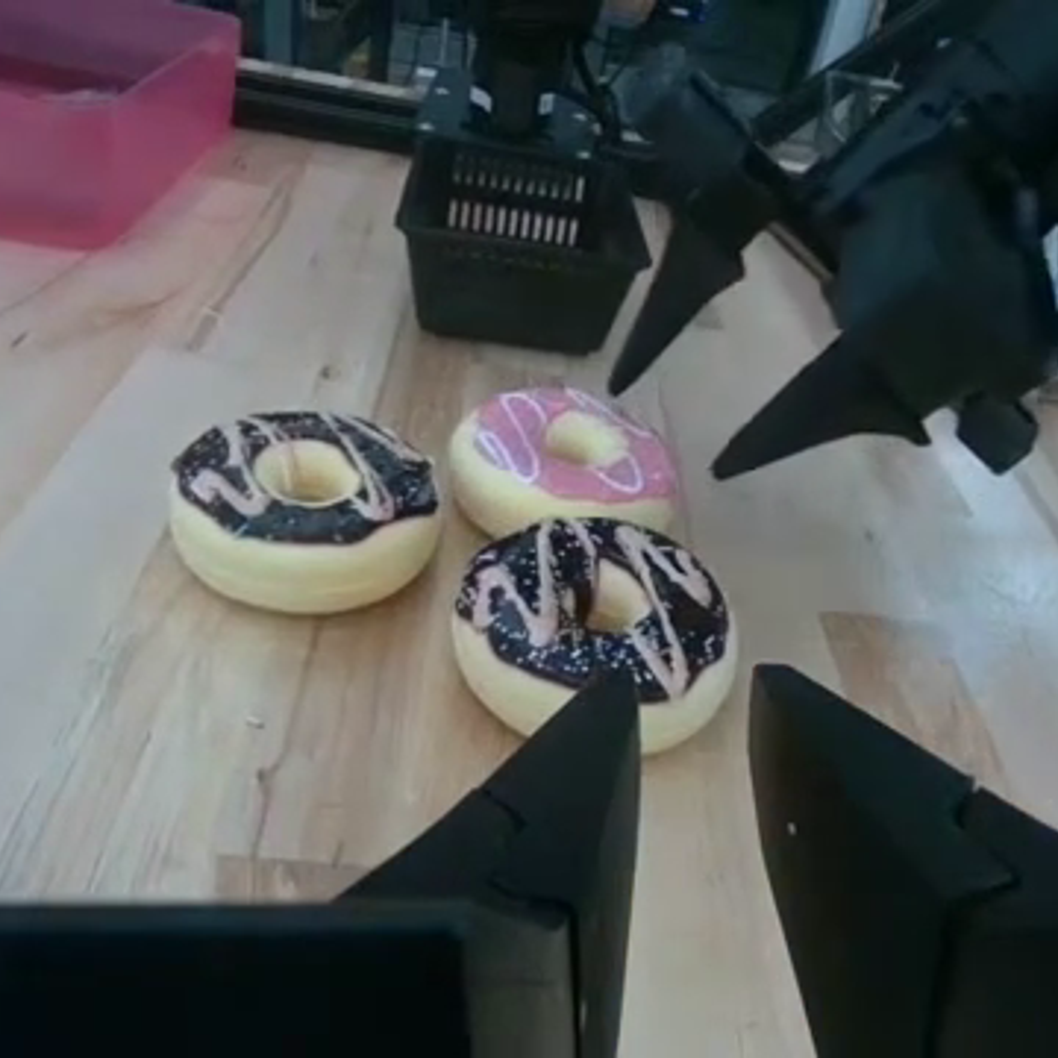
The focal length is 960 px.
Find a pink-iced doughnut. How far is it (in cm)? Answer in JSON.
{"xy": [556, 456], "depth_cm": 33.9}
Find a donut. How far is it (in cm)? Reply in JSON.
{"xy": [307, 501], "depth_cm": 29.5}
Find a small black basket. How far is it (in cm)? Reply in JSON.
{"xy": [548, 251], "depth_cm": 41.3}
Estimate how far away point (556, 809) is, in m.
0.070
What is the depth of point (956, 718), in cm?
30.5
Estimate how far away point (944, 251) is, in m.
0.254
